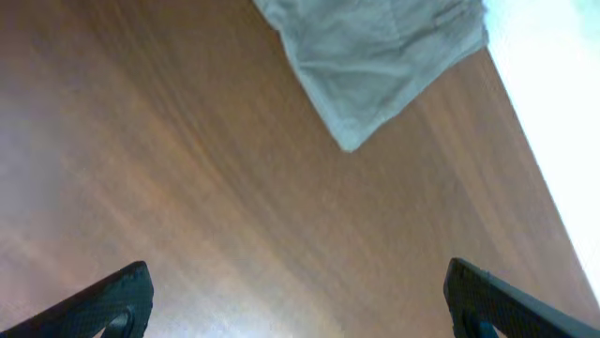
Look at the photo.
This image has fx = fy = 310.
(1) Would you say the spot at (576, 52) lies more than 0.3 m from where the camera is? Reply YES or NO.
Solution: YES
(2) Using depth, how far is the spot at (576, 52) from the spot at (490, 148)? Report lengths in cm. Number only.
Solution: 15.7
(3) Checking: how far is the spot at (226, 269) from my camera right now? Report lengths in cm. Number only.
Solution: 36.0
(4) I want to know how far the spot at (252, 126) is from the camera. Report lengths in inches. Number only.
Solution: 13.9
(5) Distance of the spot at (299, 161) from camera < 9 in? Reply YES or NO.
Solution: NO
